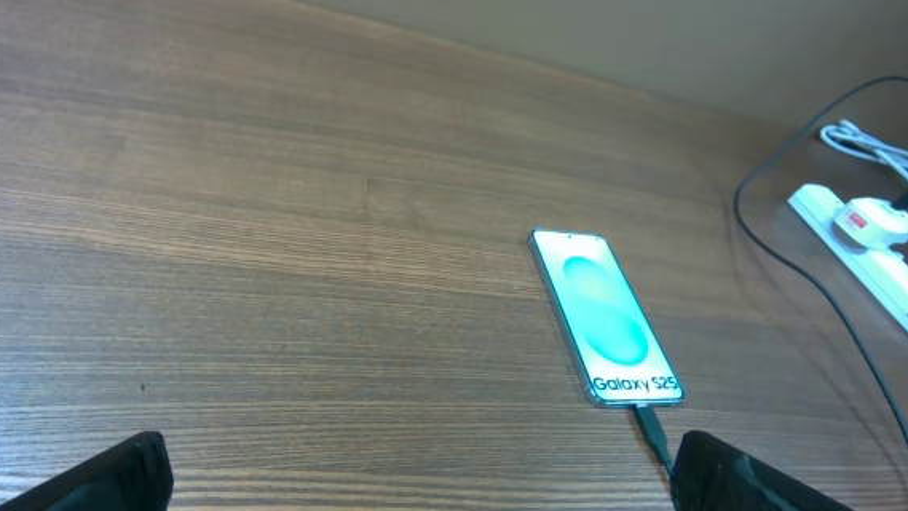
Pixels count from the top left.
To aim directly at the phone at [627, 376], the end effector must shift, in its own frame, down.
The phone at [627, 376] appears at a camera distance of 32.6 cm.
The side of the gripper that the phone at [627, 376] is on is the right.
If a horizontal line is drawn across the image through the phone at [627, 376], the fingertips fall below it.
